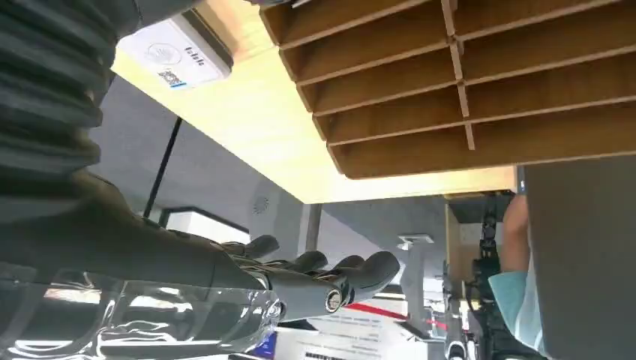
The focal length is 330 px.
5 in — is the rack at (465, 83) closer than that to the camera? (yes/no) No.
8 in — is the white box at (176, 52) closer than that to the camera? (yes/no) No.
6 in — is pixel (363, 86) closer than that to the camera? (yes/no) No.
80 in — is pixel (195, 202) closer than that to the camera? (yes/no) No.
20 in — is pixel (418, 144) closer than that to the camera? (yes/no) Yes.
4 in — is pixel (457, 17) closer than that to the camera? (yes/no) No.
